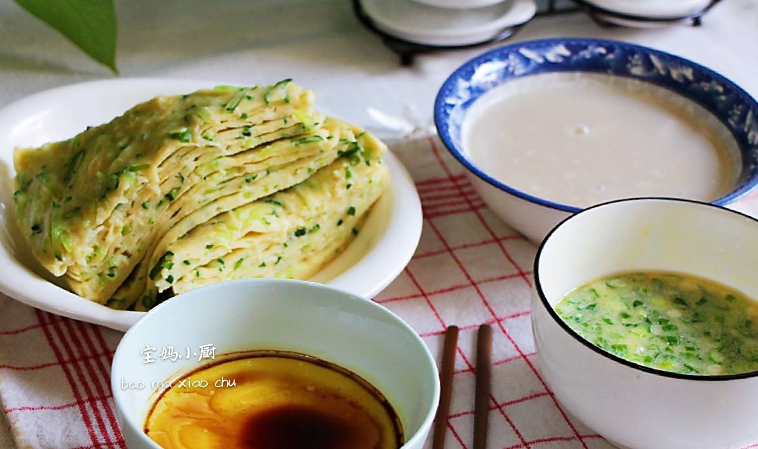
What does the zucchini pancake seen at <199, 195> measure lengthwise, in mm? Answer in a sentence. The physical length of the zucchini pancake seen at <199, 195> comes to roughly 170 mm.
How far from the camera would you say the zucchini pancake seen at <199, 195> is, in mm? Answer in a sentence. From where the picture was taken, the zucchini pancake seen at <199, 195> is about 648 mm away.
